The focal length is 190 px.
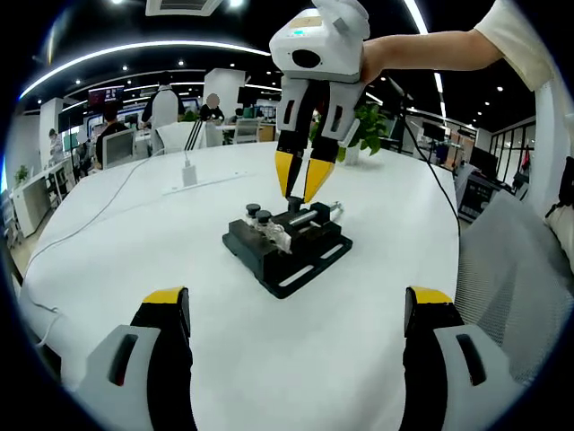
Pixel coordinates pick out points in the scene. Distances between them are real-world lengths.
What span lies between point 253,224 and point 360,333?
0.173 metres

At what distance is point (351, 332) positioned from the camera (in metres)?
0.148

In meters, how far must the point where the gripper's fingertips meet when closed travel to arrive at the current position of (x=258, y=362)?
0.077

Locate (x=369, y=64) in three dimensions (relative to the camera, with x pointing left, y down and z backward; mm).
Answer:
(-79, -150, -143)

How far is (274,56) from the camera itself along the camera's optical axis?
0.389ft

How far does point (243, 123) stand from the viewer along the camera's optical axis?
2.800 m

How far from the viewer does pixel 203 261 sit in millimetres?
219

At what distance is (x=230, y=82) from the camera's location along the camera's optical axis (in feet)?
13.750

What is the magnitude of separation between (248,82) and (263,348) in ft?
20.694

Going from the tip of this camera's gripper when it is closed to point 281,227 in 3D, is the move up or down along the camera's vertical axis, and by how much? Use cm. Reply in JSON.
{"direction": "up", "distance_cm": 3.7}

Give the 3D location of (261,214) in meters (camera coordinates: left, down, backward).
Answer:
(0.038, 0.006, -0.220)

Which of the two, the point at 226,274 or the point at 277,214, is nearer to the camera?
the point at 226,274

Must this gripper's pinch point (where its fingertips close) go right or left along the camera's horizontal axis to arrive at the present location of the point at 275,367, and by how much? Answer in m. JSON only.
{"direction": "left", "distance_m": 0.019}

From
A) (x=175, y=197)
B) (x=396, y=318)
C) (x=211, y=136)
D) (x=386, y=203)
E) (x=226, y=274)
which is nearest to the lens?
(x=396, y=318)

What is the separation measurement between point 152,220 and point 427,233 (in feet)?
1.798

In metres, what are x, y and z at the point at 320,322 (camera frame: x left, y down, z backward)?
(-0.026, 0.111, -0.159)

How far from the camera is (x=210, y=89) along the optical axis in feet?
13.330

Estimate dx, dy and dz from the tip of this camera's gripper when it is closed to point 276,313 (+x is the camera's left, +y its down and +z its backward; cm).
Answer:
(2.1, 4.5, -5.1)

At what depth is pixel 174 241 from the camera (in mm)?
244

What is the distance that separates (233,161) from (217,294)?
623 mm

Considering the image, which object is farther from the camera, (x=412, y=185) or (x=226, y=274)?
(x=412, y=185)

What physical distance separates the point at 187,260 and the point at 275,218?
132mm

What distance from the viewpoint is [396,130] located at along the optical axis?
1.671 metres

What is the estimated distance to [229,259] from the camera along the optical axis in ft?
0.758

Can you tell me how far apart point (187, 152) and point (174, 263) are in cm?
88.9

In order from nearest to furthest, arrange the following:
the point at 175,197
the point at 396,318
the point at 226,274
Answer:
the point at 396,318 < the point at 226,274 < the point at 175,197
